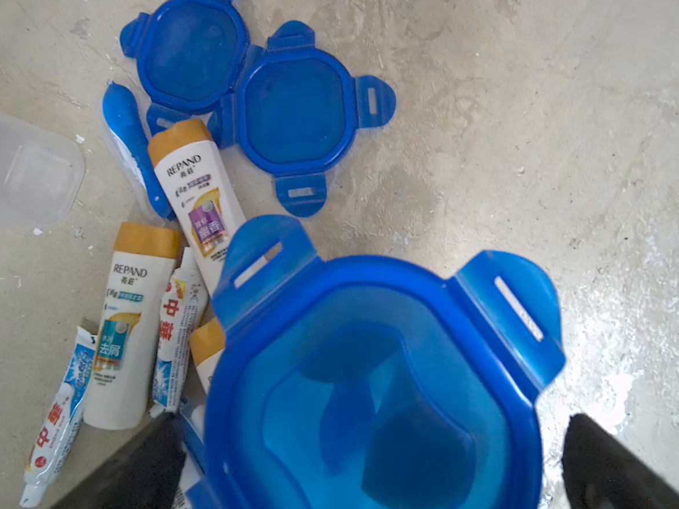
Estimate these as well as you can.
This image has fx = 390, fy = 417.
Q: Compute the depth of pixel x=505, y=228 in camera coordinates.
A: From where the picture was taken, pixel x=505, y=228 is about 232 millimetres away.
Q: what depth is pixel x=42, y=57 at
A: The range from the camera to pixel x=42, y=57 is 318 millimetres.
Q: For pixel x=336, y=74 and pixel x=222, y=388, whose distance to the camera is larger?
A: Seen from the camera, of pixel x=336, y=74 and pixel x=222, y=388 the further one is pixel x=336, y=74.
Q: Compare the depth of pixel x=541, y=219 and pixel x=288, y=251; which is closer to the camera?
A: Depth-wise, of pixel x=541, y=219 and pixel x=288, y=251, the nearer is pixel x=288, y=251.
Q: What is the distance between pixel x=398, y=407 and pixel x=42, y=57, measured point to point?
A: Going straight from pixel x=398, y=407 to pixel x=42, y=57 covers 379 millimetres.
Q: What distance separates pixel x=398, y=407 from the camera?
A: The depth of pixel x=398, y=407 is 100 millimetres.
